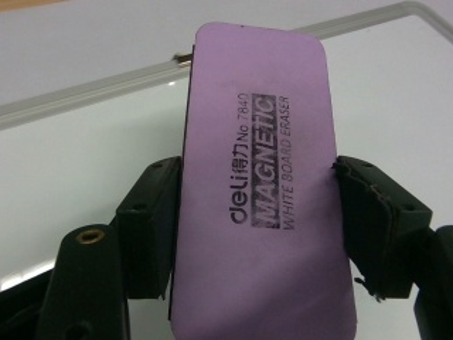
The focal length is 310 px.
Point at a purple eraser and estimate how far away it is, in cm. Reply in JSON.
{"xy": [264, 279], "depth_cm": 7.8}
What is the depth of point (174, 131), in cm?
18.9
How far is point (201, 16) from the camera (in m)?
0.26
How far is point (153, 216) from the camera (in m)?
0.07
